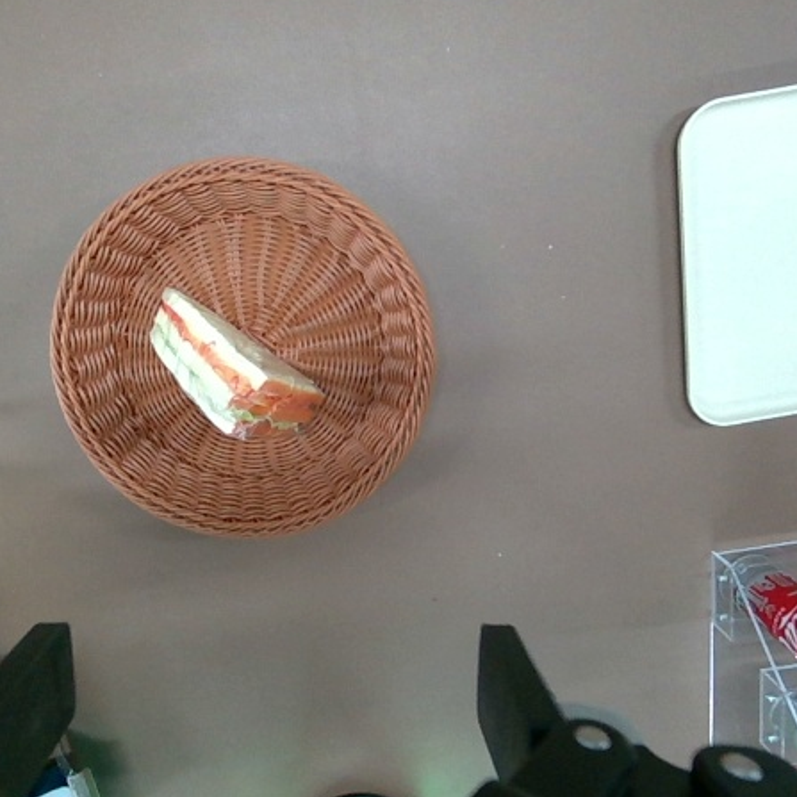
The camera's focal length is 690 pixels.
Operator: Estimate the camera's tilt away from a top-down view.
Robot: 15 deg
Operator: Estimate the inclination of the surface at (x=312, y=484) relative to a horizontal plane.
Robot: 59 deg
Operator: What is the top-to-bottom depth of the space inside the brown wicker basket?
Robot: 4.6 centimeters
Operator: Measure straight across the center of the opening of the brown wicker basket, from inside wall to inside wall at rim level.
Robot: 27.4 centimeters
